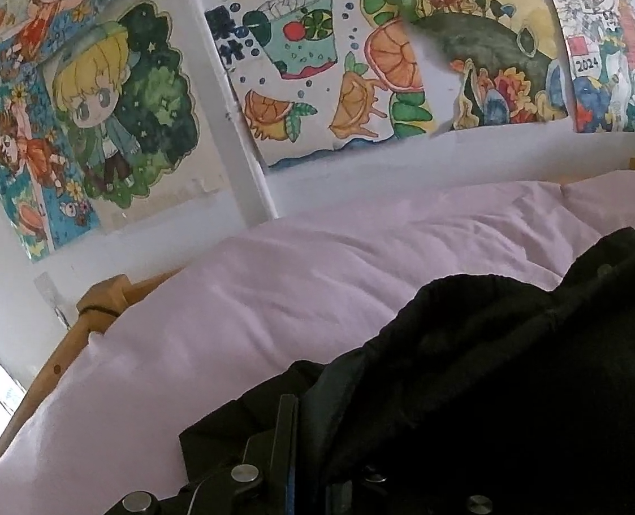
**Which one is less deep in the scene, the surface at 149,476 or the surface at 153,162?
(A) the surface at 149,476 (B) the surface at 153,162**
(A)

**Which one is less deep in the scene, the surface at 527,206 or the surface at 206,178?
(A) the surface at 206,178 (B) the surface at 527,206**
(B)

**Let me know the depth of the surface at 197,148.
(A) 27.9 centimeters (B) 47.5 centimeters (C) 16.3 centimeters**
(B)

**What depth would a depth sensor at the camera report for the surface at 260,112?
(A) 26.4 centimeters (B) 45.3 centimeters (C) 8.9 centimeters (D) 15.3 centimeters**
(B)

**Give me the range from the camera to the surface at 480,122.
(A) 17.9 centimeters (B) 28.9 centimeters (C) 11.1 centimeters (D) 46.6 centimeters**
(D)

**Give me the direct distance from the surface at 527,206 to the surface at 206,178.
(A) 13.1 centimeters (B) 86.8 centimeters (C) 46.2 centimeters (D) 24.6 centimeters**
(C)

